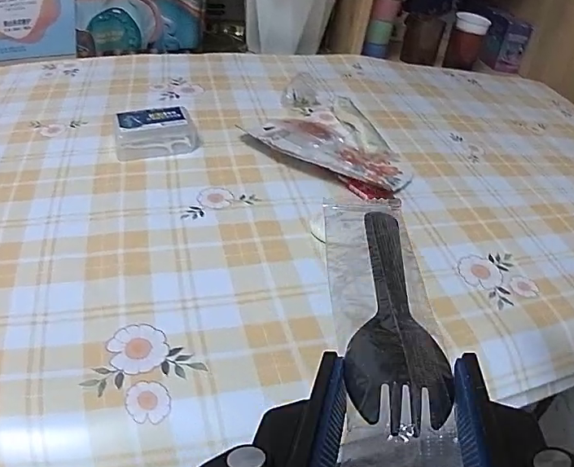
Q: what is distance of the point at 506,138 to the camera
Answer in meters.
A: 0.607 m
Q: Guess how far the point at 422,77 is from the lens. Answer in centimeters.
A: 74.6 cm
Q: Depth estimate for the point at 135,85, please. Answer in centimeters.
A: 58.7 cm
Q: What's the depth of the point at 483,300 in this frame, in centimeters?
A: 35.8 cm
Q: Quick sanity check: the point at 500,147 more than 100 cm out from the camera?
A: no
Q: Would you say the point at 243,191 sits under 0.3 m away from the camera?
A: no
